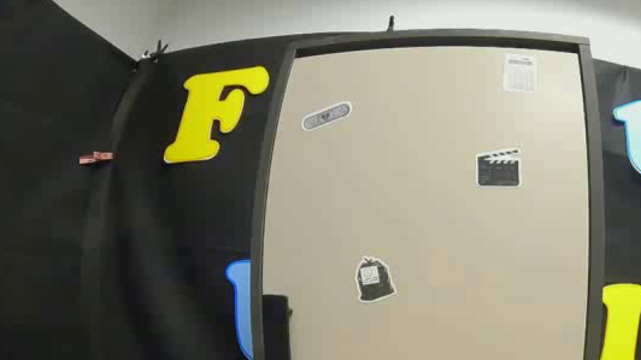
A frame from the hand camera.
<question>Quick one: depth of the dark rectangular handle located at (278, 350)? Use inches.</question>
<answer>approx. 15.9 in</answer>
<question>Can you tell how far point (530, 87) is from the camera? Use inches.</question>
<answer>approx. 15.1 in</answer>
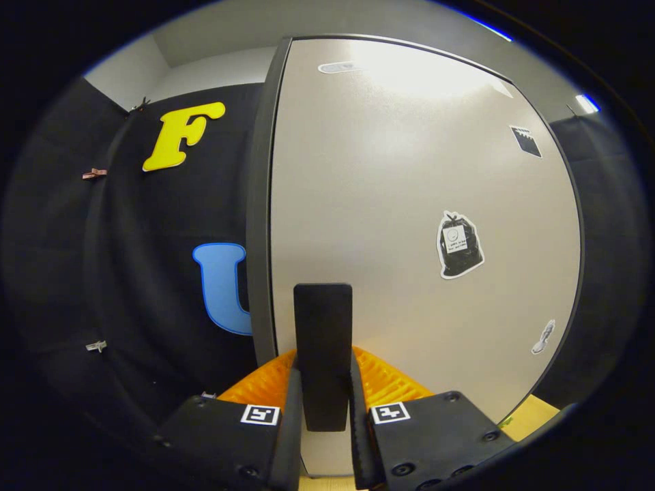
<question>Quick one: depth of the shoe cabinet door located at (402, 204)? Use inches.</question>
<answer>approx. 5.7 in</answer>
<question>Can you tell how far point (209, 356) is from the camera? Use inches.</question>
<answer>approx. 21.3 in</answer>
